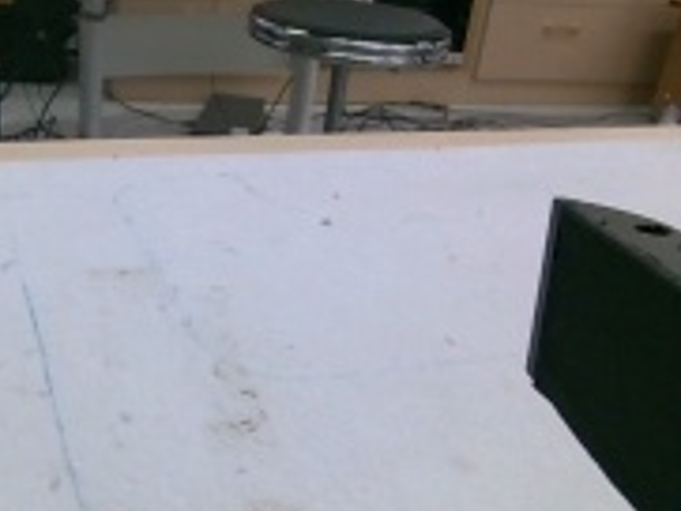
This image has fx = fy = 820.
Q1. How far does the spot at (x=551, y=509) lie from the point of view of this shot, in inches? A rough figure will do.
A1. approx. 10 inches

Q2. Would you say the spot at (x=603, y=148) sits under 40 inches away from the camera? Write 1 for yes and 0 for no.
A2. 1

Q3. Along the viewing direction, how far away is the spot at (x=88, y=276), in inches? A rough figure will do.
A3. approx. 12 inches

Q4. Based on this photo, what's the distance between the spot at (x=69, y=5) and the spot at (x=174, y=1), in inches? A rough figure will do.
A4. approx. 18 inches

